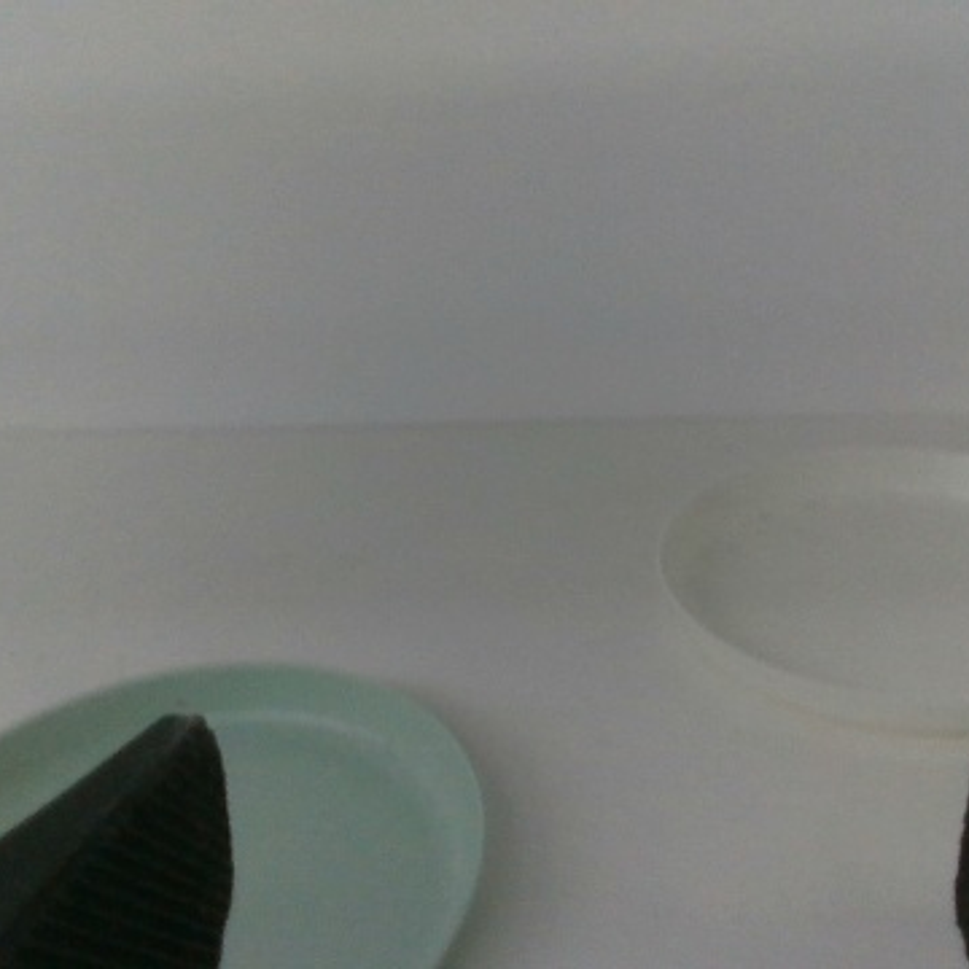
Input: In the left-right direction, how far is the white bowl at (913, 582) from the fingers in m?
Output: 0.148 right
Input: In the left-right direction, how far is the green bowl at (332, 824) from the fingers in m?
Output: 0.070 left
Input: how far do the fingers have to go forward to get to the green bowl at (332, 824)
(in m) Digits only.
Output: 0.223
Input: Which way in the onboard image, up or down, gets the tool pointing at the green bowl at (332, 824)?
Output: down
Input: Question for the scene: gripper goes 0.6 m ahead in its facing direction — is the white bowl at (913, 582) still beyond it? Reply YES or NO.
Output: NO.
